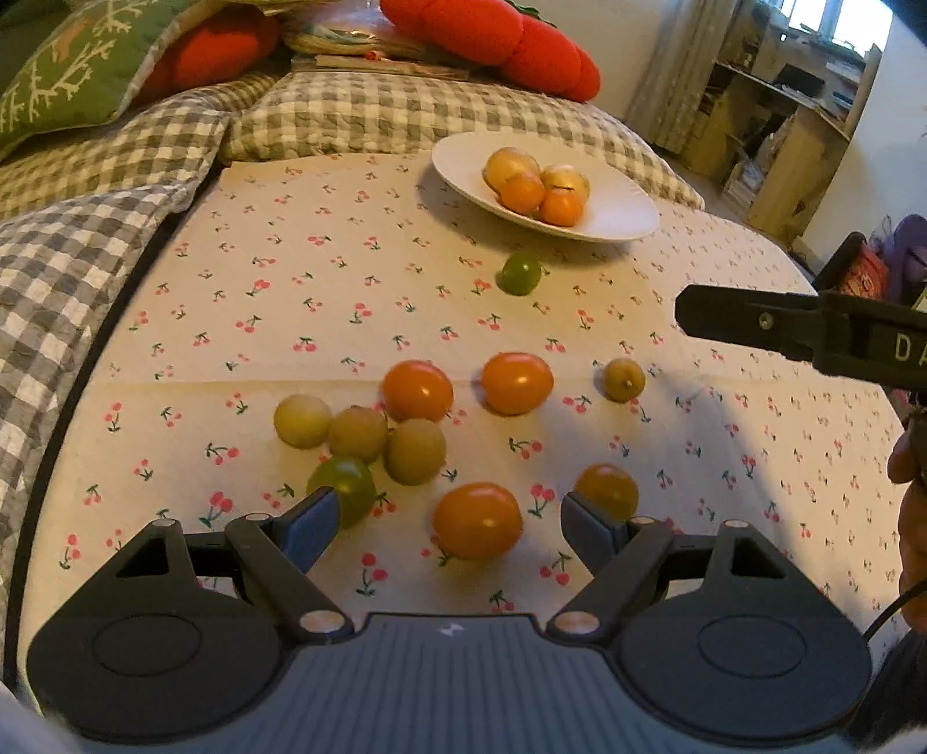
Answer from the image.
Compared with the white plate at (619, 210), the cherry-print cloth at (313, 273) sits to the left in the photo.
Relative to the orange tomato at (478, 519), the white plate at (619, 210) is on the right in the image.
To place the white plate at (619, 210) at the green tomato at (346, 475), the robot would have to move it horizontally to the left in the image.
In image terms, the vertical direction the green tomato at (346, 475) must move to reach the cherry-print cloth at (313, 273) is up.
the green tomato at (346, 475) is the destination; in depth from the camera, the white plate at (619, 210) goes closer
